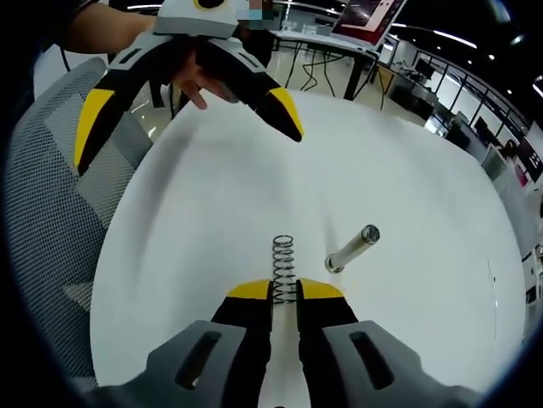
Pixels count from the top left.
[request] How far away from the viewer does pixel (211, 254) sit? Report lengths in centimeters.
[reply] 13.2cm
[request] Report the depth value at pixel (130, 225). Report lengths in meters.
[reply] 0.137m
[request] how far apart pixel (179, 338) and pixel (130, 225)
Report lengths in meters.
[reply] 0.141m
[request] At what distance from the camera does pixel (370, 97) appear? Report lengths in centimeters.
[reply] 287.7cm
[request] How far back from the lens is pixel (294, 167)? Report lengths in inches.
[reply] 7.8in
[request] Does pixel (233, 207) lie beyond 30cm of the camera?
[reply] no
